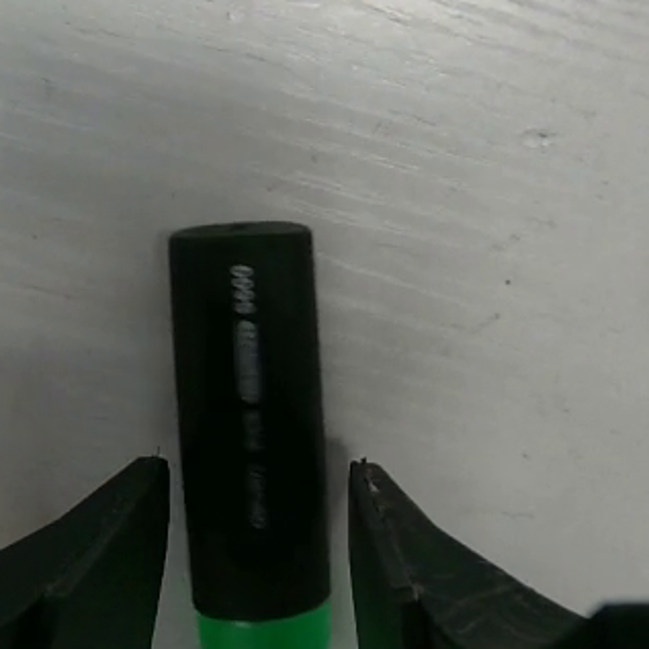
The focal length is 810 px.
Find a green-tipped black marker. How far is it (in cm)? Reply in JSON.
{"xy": [242, 277], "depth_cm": 12.9}
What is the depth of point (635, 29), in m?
0.130
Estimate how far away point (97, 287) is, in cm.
14.1
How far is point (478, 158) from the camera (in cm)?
13.6
